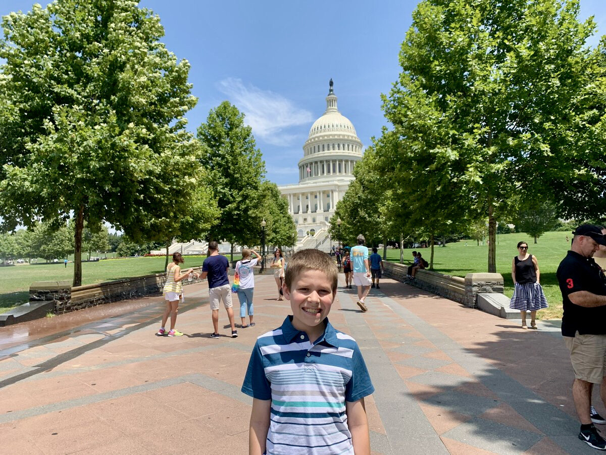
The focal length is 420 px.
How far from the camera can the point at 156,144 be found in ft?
48.5

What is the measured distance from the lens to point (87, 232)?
66.4 m

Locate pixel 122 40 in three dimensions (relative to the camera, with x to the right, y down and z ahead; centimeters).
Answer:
(-590, -614, 1368)

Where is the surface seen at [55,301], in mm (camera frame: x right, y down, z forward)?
(-6880, 2059, 11609)

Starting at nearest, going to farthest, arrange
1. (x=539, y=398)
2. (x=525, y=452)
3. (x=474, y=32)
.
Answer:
(x=525, y=452) → (x=539, y=398) → (x=474, y=32)

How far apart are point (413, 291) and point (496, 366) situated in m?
11.3

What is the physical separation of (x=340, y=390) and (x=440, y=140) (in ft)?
48.3

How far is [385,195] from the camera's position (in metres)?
29.4

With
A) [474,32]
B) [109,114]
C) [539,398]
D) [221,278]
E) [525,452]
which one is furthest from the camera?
[474,32]

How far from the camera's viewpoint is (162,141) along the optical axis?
48.6ft

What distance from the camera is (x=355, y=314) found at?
11.2 meters

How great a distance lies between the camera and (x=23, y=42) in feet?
43.5

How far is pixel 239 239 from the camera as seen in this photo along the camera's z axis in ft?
107

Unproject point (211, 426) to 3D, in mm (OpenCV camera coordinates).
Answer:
(-897, 1945, 4082)

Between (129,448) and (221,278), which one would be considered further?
(221,278)

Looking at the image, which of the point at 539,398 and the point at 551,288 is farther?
the point at 551,288

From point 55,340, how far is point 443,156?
12506 mm

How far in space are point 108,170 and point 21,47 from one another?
18.6ft

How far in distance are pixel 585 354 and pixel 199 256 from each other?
68986 mm

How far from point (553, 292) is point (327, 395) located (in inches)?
578

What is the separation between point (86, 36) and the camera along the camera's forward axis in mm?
13930

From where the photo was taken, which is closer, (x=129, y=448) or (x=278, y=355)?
(x=278, y=355)

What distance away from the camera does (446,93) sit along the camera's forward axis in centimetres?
1667
